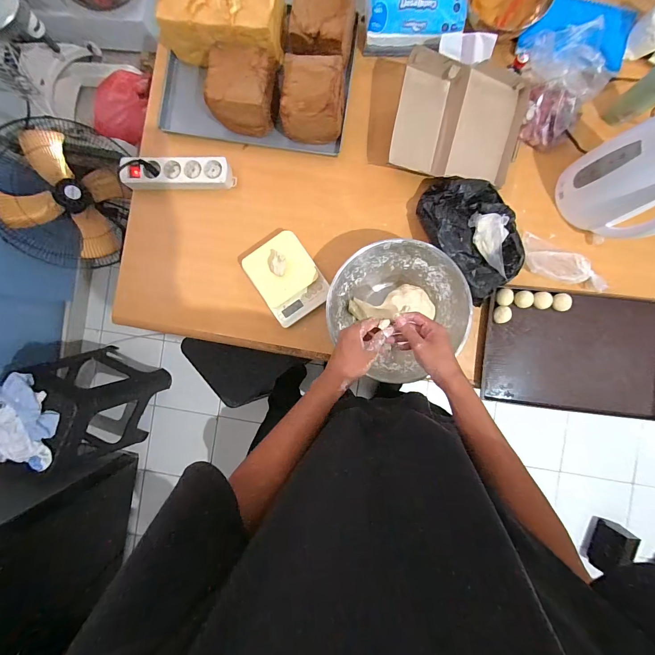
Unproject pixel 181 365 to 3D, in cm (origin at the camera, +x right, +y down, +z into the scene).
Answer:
(-67.0, 17.3, 148.7)

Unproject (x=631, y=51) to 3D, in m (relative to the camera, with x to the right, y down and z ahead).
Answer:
(0.604, -0.548, 0.644)

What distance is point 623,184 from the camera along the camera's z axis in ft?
1.791

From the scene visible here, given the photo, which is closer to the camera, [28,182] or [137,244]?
[137,244]

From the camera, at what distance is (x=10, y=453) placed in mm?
971

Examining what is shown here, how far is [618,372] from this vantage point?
669 millimetres

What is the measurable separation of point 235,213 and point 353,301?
323 millimetres

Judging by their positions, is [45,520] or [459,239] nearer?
[459,239]

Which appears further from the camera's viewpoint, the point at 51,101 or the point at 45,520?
the point at 51,101

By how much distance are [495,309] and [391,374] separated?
0.260 meters

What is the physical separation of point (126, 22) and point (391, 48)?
121.0 cm

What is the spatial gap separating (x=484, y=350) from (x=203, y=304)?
62.1cm

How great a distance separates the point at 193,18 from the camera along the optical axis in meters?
0.606

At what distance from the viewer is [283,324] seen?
2.279 ft

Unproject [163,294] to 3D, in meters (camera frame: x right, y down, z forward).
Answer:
(-0.367, -0.074, 0.728)

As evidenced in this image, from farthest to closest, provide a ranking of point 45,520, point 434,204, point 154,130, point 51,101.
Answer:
point 51,101
point 45,520
point 154,130
point 434,204

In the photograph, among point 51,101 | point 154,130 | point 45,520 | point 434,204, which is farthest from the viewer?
point 51,101

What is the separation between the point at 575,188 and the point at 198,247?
0.772 metres

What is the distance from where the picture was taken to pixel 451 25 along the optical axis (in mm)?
612

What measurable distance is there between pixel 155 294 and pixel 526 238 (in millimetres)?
809

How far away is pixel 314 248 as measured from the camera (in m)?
0.705

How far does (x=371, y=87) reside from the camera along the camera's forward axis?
0.696 meters

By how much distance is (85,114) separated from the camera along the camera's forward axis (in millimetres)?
1358
